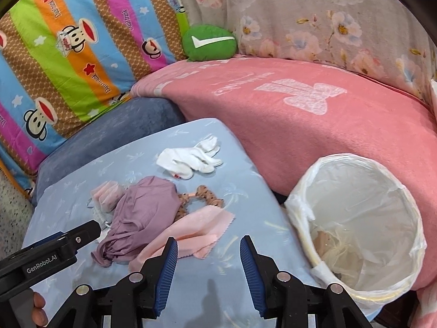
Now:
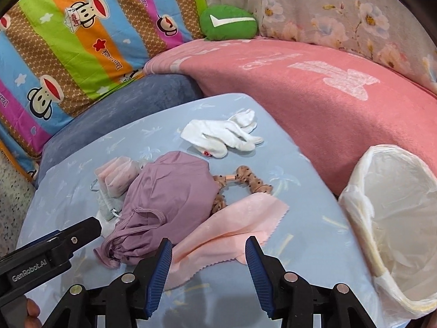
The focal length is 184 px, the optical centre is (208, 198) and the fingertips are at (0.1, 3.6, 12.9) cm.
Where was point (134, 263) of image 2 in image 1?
[122, 260]
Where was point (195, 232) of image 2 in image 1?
[161, 235]
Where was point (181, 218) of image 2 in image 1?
[152, 226]
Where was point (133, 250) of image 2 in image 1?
[120, 250]
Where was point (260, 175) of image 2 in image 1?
[216, 192]
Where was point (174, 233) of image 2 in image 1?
[147, 236]
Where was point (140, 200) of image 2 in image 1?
[125, 214]
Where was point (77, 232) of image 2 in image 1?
[80, 233]
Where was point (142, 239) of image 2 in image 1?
[127, 242]
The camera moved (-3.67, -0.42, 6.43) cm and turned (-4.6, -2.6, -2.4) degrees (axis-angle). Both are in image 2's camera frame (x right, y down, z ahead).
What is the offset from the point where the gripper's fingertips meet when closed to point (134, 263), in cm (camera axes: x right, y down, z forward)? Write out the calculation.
In image 1: (122, 260)
Lens distortion: too large to triangulate
Estimated depth ~ 16.7 cm
Right of the camera ~ -7.5 cm
Down from the camera ~ 6.6 cm
From the fingertips = (right, down, depth) - fingertips = (-7.5, 6.6, 16.7) - (0.1, 3.6, 12.9) = (-7.6, 3.0, 3.8) cm
If I closed now, would that point be between the fingertips? no
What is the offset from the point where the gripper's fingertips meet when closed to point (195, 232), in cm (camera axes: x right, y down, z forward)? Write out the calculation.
In image 1: (161, 235)
Lens distortion: too large to triangulate
Estimated depth ~ 15.1 cm
Right of the camera = (x - centre x) * depth / focal length = (195 - 208) * 15.1 / 184 = -1.1 cm
Down from the camera = (y - centre y) * depth / focal length = (232 - 198) * 15.1 / 184 = 2.8 cm
From the fingertips = (right, down, depth) - fingertips = (-1.1, 2.8, 15.1) - (0.1, 3.6, 12.9) = (-1.2, -0.8, 2.2) cm
If I closed now, would that point be between the fingertips? no
